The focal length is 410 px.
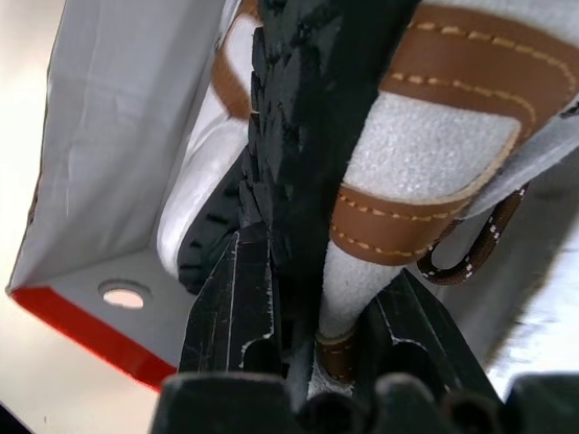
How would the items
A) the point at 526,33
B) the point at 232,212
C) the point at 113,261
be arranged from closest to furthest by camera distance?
1. the point at 526,33
2. the point at 232,212
3. the point at 113,261

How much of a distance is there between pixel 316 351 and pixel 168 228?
3.28 inches

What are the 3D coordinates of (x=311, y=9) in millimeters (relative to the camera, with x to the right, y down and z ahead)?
(3, -29, 58)

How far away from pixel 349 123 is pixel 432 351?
36 millimetres

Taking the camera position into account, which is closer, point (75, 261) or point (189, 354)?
point (189, 354)

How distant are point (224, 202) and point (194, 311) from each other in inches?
2.78

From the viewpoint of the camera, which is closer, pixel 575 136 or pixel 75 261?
pixel 575 136

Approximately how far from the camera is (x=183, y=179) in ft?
0.468

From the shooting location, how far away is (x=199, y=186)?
13.5cm

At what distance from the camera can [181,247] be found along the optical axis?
0.145m

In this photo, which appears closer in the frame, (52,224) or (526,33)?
(526,33)

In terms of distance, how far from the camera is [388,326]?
66 mm

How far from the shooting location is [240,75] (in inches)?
5.13

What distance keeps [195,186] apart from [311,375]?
0.075 meters

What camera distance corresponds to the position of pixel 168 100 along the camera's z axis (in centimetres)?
18.5

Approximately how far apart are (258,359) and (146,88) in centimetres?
14.6

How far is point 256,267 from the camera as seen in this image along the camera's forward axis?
0.074m

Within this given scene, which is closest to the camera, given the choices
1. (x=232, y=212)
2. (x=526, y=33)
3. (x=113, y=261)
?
(x=526, y=33)

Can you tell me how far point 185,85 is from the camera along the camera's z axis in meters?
0.188

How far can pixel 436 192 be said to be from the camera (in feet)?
0.185

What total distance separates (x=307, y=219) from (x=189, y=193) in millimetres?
84

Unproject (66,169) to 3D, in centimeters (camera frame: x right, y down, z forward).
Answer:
(-8.4, -1.8, 15.1)

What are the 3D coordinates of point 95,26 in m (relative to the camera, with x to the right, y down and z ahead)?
(-0.068, -0.067, 0.141)
